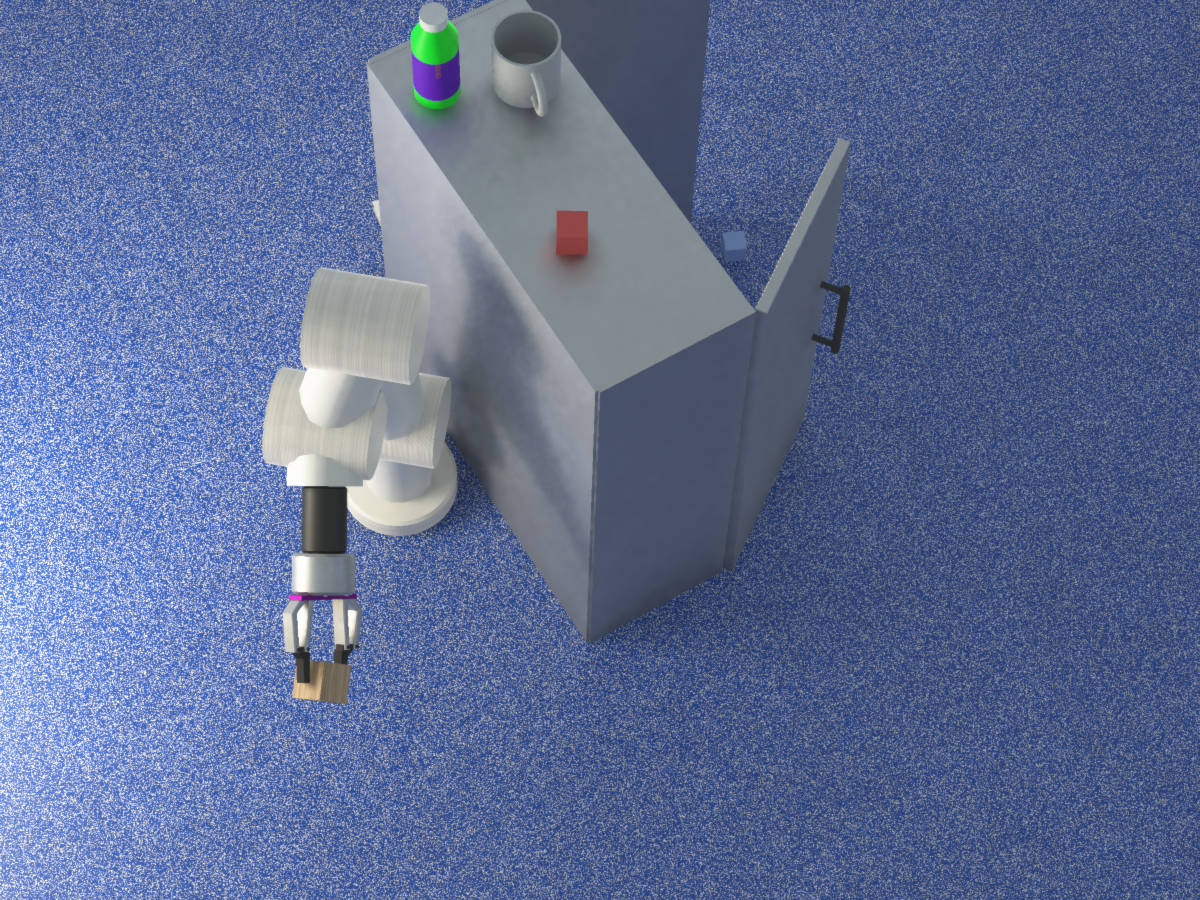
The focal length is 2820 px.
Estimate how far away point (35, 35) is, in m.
3.852
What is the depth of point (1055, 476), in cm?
355.3
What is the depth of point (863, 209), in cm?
374.2
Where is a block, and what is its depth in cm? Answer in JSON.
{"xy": [734, 246], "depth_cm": 367.6}
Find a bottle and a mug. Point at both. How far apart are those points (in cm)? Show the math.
Bottle: pixel (435, 58), depth ≈ 297.9 cm
Mug: pixel (526, 59), depth ≈ 308.9 cm
Gap across the image ≈ 9.4 cm
Depth gap = 308.9 - 297.9 = 11.0 cm
Straight-line distance = sqrt(gap across the image^2 + depth gap^2) = sqrt(9.4^2 + 11.0^2) = 14.5 cm
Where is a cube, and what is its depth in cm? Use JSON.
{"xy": [324, 683], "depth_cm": 313.7}
